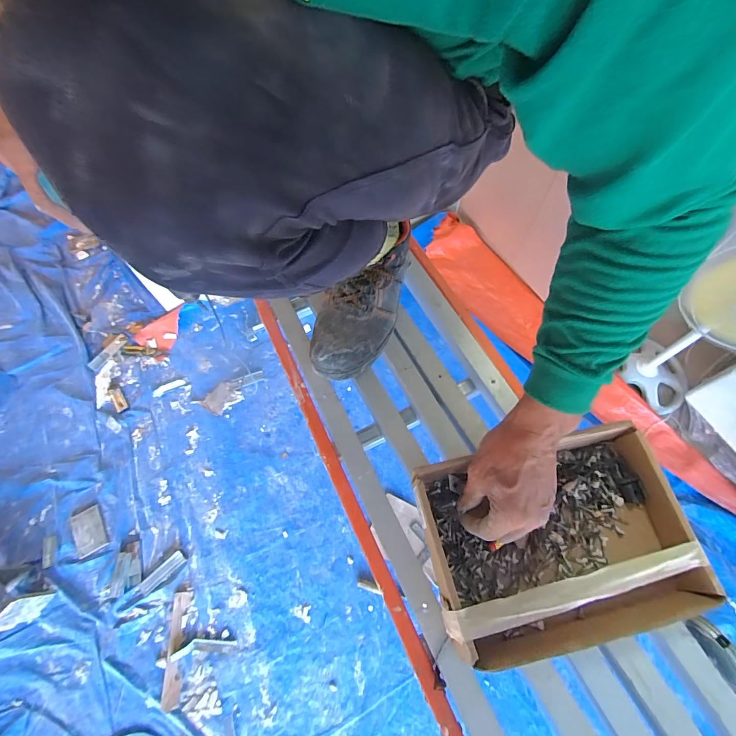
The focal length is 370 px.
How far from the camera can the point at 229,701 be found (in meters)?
1.246

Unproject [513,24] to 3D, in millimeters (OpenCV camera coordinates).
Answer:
(57, -136, 146)

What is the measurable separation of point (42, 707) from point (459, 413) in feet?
5.967

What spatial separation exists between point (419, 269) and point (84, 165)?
0.522m

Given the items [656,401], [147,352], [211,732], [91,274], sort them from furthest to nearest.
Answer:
[91,274], [147,352], [656,401], [211,732]

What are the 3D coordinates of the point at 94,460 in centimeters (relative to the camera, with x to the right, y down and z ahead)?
(-122.3, 41.2, 165.2)

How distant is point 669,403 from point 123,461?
7.963ft

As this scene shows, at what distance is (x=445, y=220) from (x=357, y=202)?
203.9 centimetres

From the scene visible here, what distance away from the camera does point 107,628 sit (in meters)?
1.359

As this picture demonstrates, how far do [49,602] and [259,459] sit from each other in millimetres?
907

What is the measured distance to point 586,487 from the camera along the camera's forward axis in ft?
1.511

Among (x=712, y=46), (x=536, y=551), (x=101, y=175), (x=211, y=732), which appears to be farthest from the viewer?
(x=211, y=732)

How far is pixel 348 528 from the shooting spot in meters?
1.500

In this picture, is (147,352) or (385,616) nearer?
(385,616)

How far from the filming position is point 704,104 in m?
0.155

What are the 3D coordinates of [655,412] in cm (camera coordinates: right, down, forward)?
(127.5, 19.8, 163.9)

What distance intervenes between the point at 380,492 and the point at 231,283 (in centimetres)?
34.4

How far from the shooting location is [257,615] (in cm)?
137.2

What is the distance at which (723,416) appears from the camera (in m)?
1.427

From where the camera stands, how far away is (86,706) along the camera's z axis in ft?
4.112

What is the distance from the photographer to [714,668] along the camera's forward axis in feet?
1.282

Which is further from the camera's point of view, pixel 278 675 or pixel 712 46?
pixel 278 675

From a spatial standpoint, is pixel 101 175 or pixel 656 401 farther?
pixel 656 401
